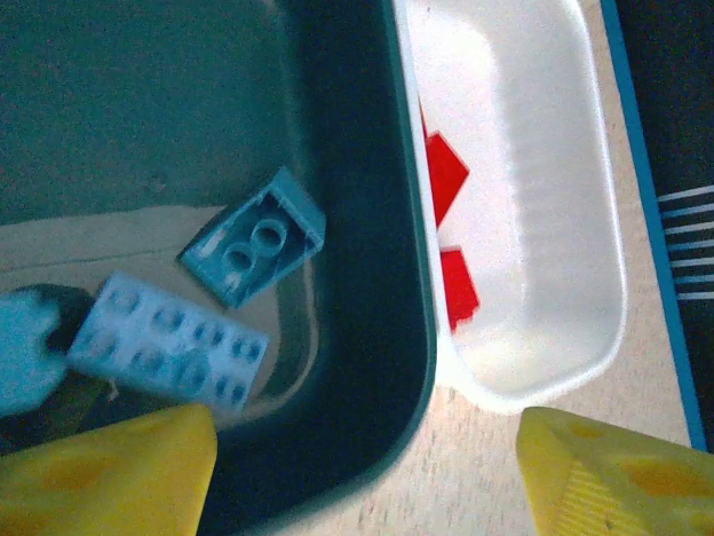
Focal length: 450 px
the teal bin located at <371, 196> observed depth: 7.5 inches.
Euclidean the teal bin located at <371, 196>–the spot at <412, 78>: 2.0 inches.
more distant: the spot at <597, 69> or the spot at <397, 323>: The spot at <597, 69>.
the spot at <462, 318> camera depth: 9.9 inches.
the spot at <470, 274> depth from viewpoint: 11.2 inches.
depth of the spot at <262, 8>: 8.3 inches.
which farther the spot at <412, 78> or the spot at <48, 282>: The spot at <412, 78>.
